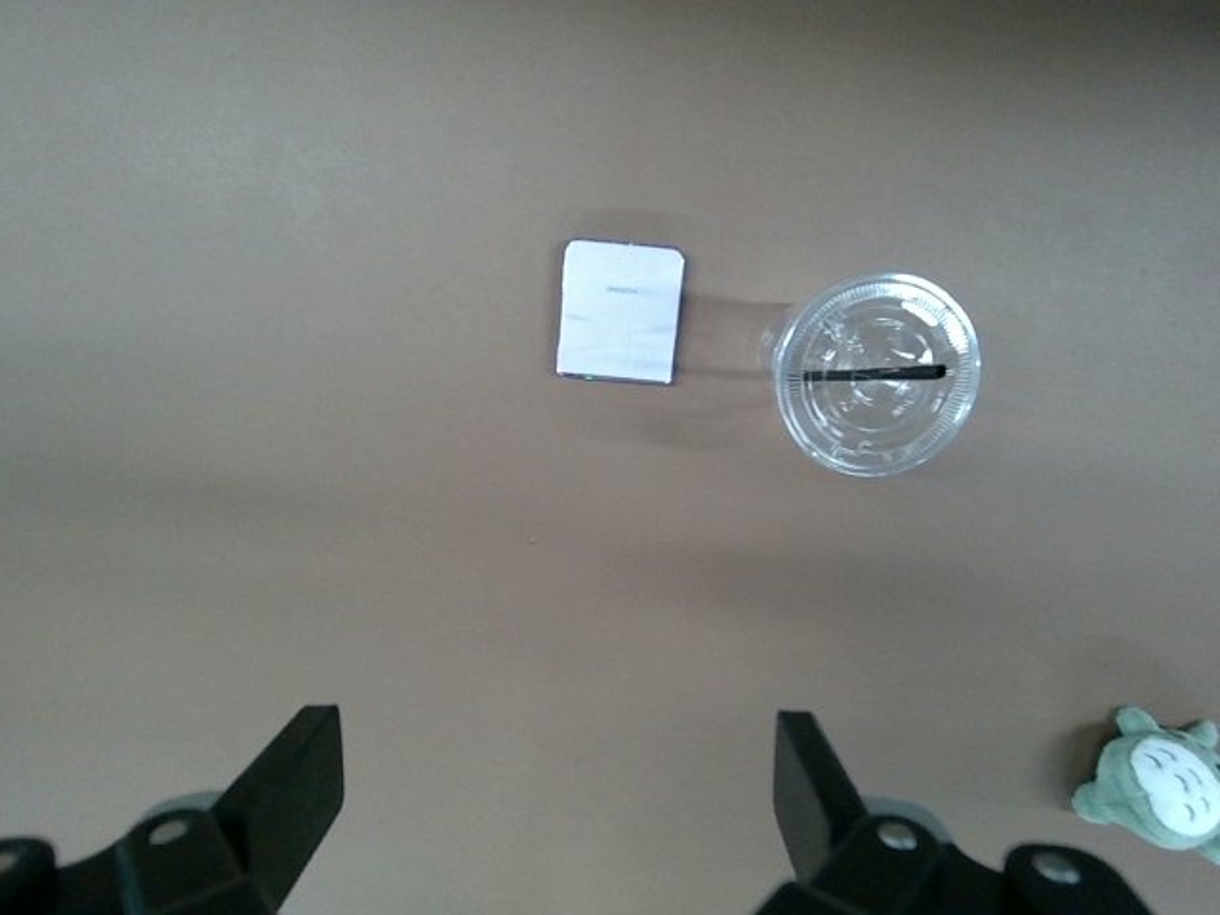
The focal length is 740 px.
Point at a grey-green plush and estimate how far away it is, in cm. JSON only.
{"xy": [1154, 778], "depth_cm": 50.5}
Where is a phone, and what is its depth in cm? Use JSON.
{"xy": [624, 311], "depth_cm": 46.8}
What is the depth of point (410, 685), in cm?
54.0
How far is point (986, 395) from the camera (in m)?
0.50
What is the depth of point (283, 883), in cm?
12.3
